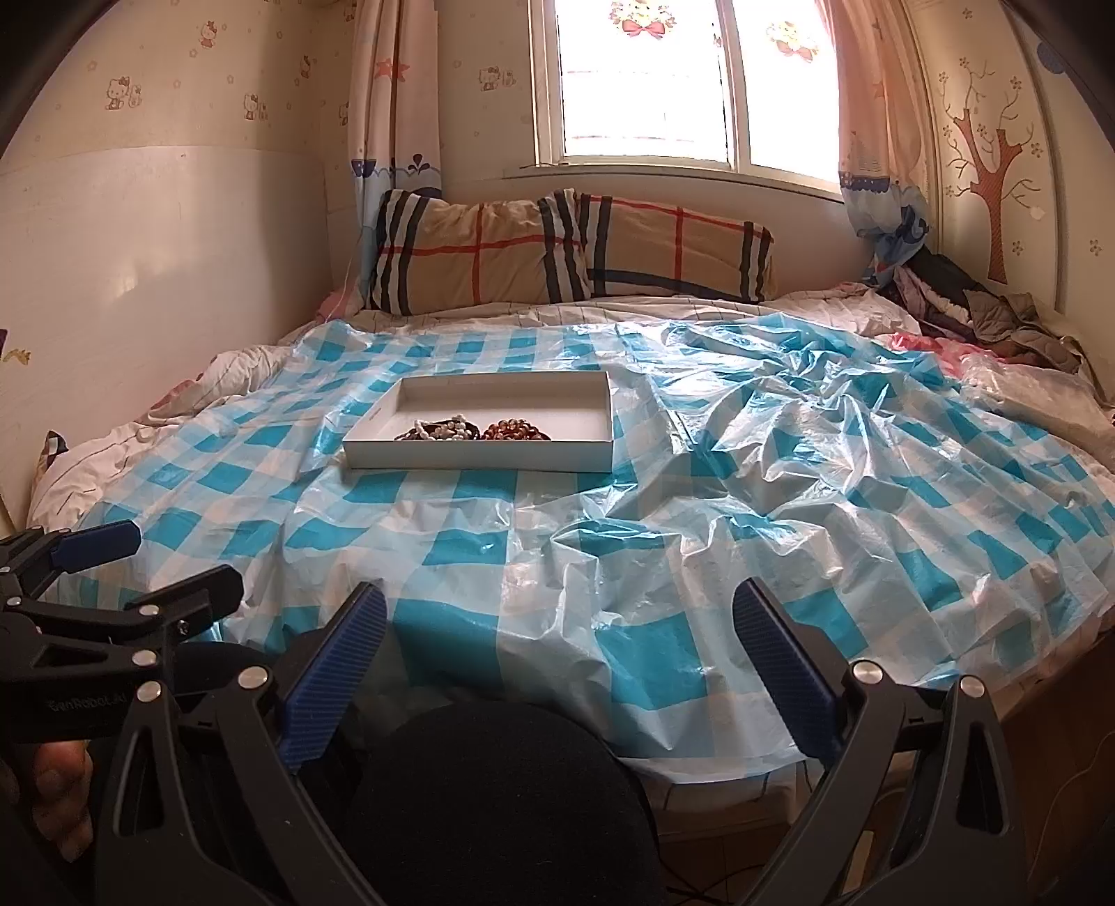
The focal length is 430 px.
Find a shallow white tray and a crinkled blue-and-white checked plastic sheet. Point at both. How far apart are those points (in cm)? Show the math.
Shallow white tray: pixel (566, 407), depth ≈ 54.1 cm
Crinkled blue-and-white checked plastic sheet: pixel (536, 617), depth ≈ 21.7 cm
Gap in the image plane ≈ 15.7 cm
Depth gap = 54.1 − 21.7 = 32.4 cm
Total distance = √(gap in the image plane² + depth gap²) = √(15.7² + 32.4²) = 36.0 cm
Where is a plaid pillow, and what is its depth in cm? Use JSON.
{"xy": [443, 256], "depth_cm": 106.0}
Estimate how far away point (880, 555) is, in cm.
21.9
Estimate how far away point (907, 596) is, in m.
0.185
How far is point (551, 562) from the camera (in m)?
0.268
